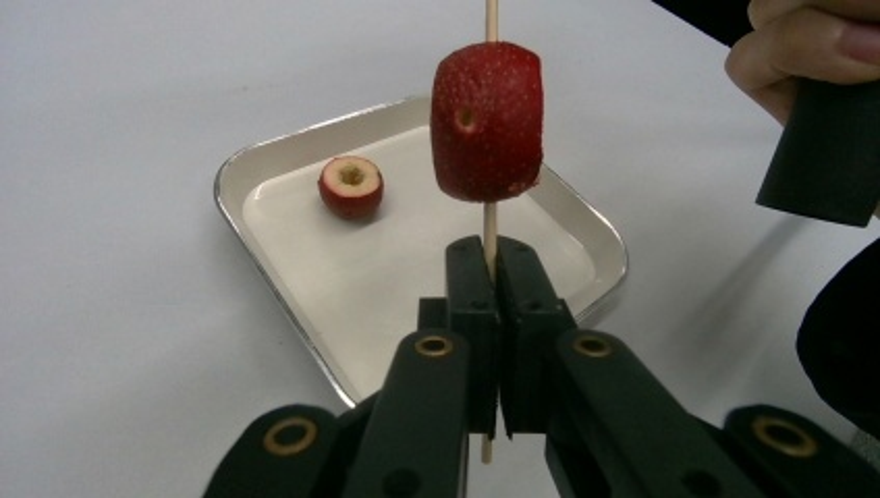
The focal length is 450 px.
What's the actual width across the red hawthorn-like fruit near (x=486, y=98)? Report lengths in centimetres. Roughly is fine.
About 2 cm.
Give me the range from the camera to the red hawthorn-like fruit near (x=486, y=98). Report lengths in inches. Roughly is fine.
Looks like 3 in.
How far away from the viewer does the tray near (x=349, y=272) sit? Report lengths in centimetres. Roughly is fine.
Looks like 20 cm.
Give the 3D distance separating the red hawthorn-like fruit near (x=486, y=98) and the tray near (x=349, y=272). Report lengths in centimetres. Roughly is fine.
That's roughly 13 cm.
